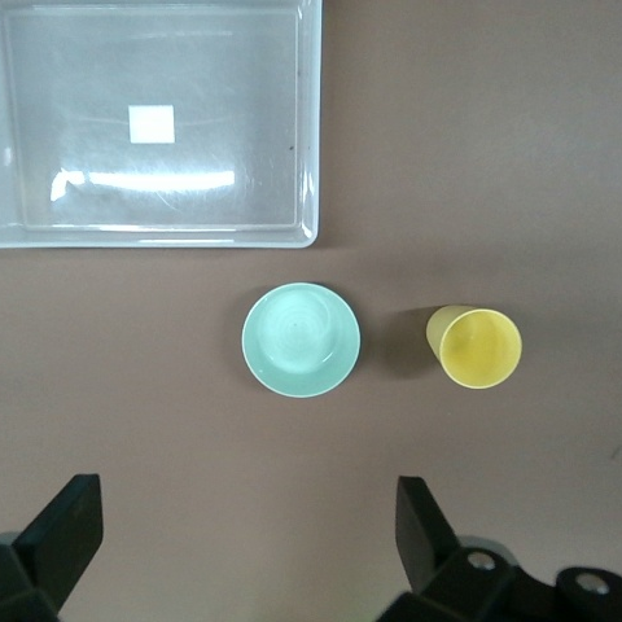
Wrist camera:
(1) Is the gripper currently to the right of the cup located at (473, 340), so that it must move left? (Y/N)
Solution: N
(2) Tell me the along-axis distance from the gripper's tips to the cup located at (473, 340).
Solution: Close to 36.9 cm.
